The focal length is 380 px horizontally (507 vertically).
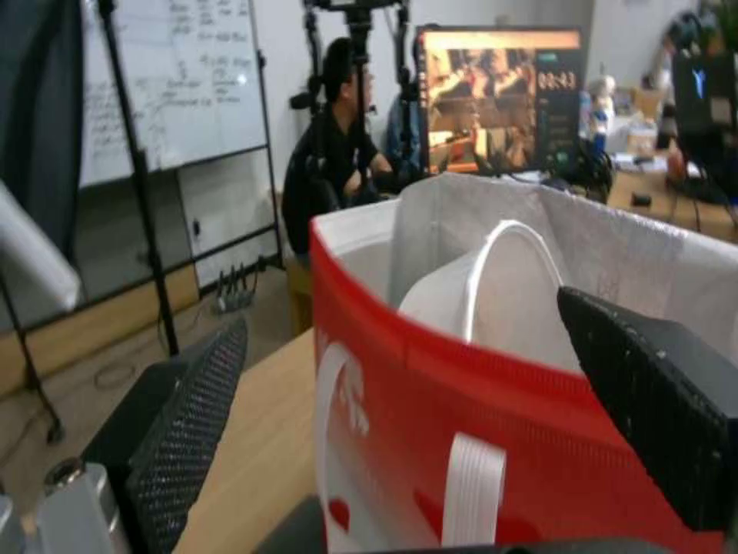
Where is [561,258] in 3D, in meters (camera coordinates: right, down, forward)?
(0.203, -0.017, 0.396)

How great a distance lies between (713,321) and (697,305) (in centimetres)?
1.5

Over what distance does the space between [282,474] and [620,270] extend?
0.426 metres

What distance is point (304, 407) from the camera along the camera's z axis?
0.571 m

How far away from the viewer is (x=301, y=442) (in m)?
0.526

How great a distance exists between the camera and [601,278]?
0.369m

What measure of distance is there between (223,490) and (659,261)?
0.507m

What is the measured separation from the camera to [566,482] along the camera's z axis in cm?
17.3

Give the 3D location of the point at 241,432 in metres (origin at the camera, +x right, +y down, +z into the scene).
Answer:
(-0.185, 0.165, 0.534)

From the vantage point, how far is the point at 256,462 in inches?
19.62

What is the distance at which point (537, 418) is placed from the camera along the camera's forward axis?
17.7cm

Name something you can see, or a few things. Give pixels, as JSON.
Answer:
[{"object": "white container", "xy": [500, 300]}]

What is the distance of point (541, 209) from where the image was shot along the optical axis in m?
0.406

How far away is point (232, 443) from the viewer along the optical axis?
519mm
